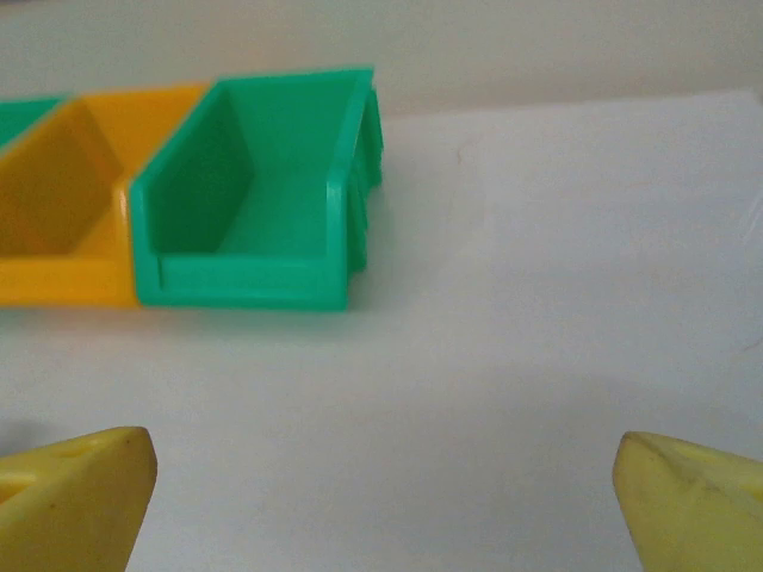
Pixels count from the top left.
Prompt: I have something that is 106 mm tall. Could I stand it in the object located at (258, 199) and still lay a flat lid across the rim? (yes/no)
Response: no

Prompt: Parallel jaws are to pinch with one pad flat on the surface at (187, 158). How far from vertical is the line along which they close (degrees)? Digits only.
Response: 89

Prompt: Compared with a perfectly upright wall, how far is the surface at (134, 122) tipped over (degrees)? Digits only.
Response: 5

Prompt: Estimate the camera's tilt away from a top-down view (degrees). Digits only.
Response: 44

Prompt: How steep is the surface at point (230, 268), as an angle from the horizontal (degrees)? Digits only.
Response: 42

